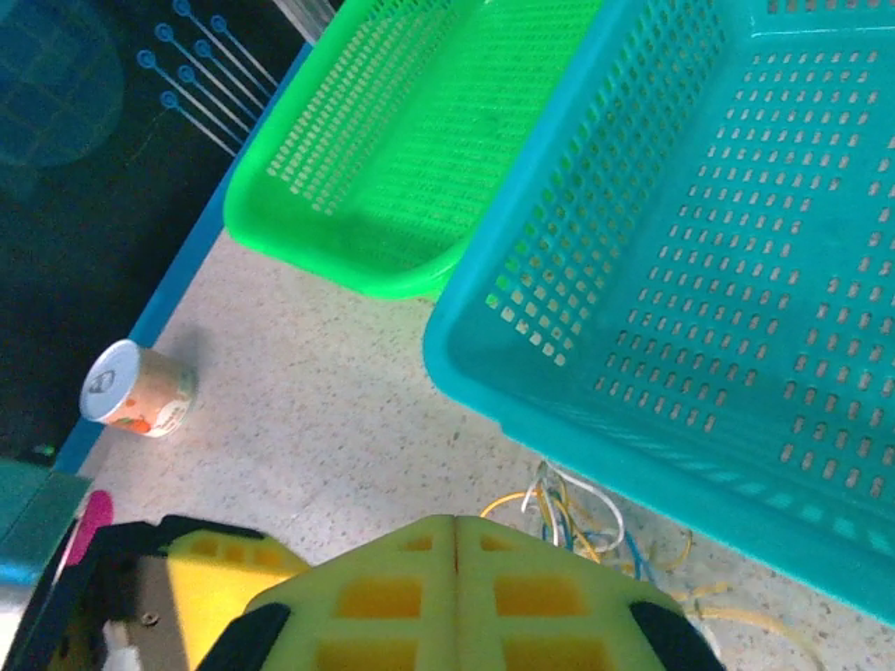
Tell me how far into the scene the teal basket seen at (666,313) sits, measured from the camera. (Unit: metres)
The teal basket seen at (666,313) sits about 0.316 metres away.

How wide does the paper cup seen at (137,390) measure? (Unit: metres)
I'd say 0.091 metres.

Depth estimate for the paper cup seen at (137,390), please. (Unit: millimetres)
I'd estimate 458 millimetres.

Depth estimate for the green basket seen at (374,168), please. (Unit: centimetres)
The camera is 49.9 centimetres from the green basket seen at (374,168).

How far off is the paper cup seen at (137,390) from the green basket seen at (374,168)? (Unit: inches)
About 11.1 inches.

